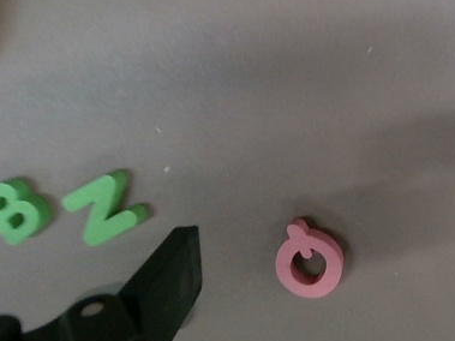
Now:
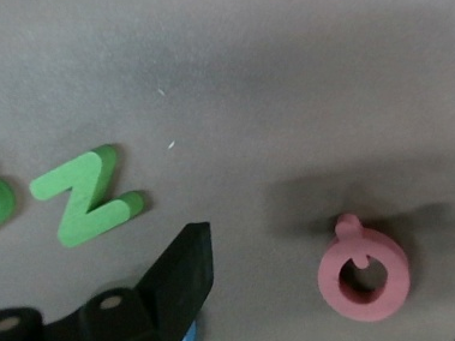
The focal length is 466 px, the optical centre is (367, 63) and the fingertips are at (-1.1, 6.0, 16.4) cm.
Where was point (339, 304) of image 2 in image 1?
[292, 286]
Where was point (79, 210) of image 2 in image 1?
[99, 218]
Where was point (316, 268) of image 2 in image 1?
[274, 258]
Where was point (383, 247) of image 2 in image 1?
[322, 242]
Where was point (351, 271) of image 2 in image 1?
[299, 260]
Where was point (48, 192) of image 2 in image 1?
[75, 205]
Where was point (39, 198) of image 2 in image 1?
[68, 210]
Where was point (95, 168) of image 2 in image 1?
[110, 187]
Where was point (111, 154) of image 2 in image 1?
[122, 176]
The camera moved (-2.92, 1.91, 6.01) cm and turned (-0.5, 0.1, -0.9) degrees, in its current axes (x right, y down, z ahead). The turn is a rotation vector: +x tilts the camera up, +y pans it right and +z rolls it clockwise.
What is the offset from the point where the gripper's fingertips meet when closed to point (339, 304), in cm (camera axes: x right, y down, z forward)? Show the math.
Same point in image 1: (292, 286)
Lens distortion: small
Without the rotation = (292, 286) rotated by (0.5, -0.1, 0.9) degrees = (288, 280)
Shift in x = 288 − 339 = -51 px
Pixels from centre = 288 − 367 = -79 px
Depth = (focal length × move right − pixels from centre × move ahead) ÷ shift = (466 × (-2.92) − (-79) × 6.01) ÷ (-51) = (-1360.72 − (-474.79)) ÷ (-51) = -885.93 ÷ (-51) = 17.4 cm
Right of the camera = (x − centre x) × depth ÷ focal length = (339 − 367) × 17.4 ÷ 466 = -1.0 cm
Down from the camera = (y − centre y) × depth ÷ focal length = (304 − 63) × 17.4 ÷ 466 = 9.0 cm
From the fingertips = (right, down, depth) − fingertips = (-1.0, 9.0, 17.4) − (-1.1, 6.0, 16.4) = (0.1, 3.0, 1.0) cm
Between the fingers? no
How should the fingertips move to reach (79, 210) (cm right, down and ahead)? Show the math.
Same point in image 1: (99, 218)
Lens distortion: small, but the shift is too small to rely on once the turn is undone
Estimated depth ≈ 17.3 cm
Right of the camera = (x − centre x) × depth ÷ focal length = (79 − 367) × 17.3 ÷ 466 = -10.7 cm
Down from the camera = (y − centre y) × depth ÷ focal length = (210 − 63) × 17.3 ÷ 466 = 5.5 cm
From the fingertips = (right, down, depth) − fingertips = (-10.7, 5.5, 17.3) − (-1.1, 6.0, 16.4) = (-9.6, -0.5, 0.9) cm
Between the fingers? no
